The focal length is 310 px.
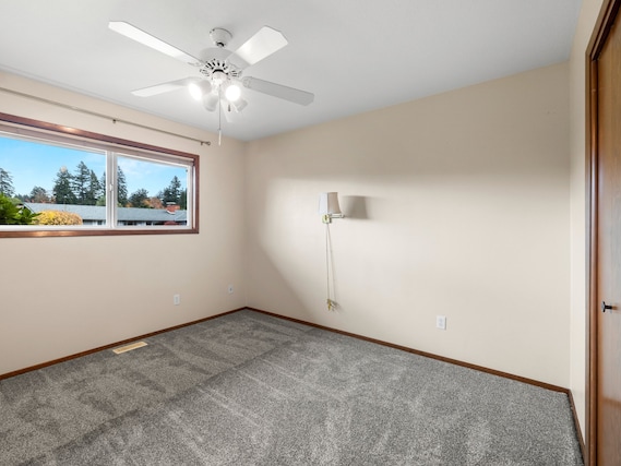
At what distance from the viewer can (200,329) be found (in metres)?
3.63

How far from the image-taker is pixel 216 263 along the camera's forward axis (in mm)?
4119

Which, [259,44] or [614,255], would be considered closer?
[614,255]

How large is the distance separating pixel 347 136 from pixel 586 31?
6.80 ft

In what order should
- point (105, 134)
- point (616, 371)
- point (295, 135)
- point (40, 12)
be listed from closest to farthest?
point (616, 371), point (40, 12), point (105, 134), point (295, 135)

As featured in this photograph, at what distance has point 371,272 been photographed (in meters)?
3.33

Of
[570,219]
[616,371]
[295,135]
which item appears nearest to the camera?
[616,371]

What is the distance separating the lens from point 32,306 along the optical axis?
8.24ft

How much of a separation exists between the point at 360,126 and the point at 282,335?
2.49 meters

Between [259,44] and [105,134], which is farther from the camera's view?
[105,134]

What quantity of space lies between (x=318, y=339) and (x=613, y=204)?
8.83 feet

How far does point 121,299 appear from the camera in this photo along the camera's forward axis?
3.12 meters

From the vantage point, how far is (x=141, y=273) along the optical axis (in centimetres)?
329

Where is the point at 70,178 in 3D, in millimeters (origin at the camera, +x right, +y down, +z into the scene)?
(-2322, -525, 2849)

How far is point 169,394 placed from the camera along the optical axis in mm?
2240

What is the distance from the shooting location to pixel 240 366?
273 centimetres

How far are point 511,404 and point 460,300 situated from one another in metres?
0.85

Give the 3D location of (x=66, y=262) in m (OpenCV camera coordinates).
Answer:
(-2.25, 0.27, 2.71)

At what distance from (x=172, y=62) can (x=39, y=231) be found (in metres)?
1.86

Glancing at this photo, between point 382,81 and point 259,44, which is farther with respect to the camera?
point 382,81

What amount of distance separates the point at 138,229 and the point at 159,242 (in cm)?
28

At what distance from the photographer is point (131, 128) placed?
3.18 metres

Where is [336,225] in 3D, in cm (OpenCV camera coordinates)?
(29, -9, 359)
